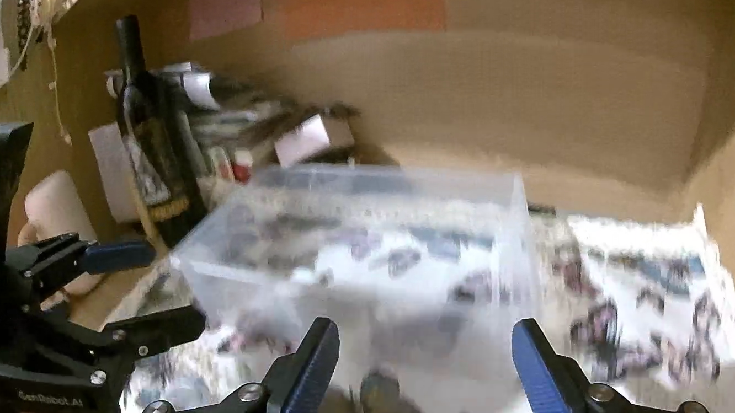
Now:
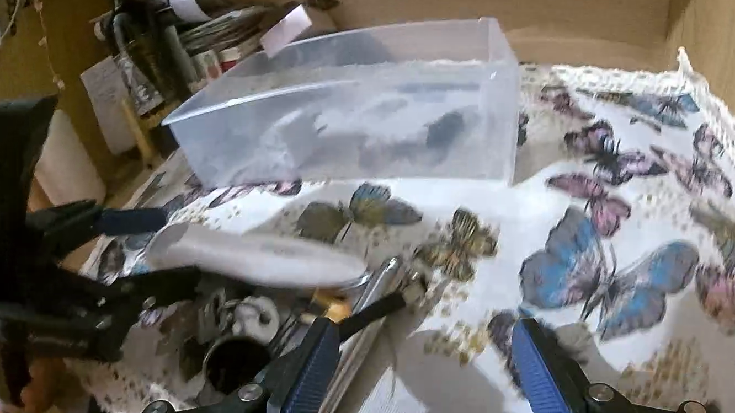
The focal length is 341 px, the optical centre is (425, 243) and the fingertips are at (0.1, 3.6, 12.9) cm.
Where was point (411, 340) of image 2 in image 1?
out of view
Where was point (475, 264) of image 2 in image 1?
out of view
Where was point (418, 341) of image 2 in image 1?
out of view
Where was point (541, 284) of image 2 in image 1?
out of view
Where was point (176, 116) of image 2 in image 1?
[184, 256]
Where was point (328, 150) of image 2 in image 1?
[339, 316]
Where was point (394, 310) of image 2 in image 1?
out of view
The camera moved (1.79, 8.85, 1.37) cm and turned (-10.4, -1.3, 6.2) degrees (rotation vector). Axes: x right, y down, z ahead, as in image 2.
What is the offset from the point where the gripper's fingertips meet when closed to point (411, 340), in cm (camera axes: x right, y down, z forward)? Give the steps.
Same point in image 1: out of view, so can't triangulate
Depth: about 14.4 cm
Right of the camera = (x - centre x) * depth / focal length = (411 - 425) * 14.4 / 341 = -0.6 cm
Down from the camera = (y - centre y) * depth / focal length = (340 - 243) * 14.4 / 341 = 4.1 cm
Offset = (right, down, depth) - fingertips = (-0.6, 4.1, 14.4) - (0.1, 3.6, 12.9) = (-0.7, 0.5, 1.5) cm
Is that point where the fingertips would close? maybe
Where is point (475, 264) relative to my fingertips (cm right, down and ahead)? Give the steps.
Same point in image 1: out of view, so can't triangulate
Depth: about 16.9 cm
Right of the camera = (x - centre x) * depth / focal length = (475 - 425) * 16.9 / 341 = 2.5 cm
Down from the camera = (y - centre y) * depth / focal length = (264 - 243) * 16.9 / 341 = 1.0 cm
Offset = (right, down, depth) - fingertips = (2.5, 1.0, 16.9) - (0.1, 3.6, 12.9) = (2.4, -2.6, 4.0) cm
Is that point where the fingertips would close? no
